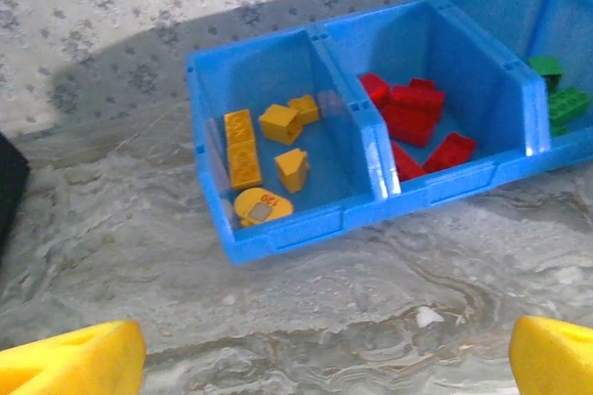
How far must the fingertips go to be at the orange bricks located at column 244, row 149?
1: 21.6 centimetres
2: 39.9 centimetres
2
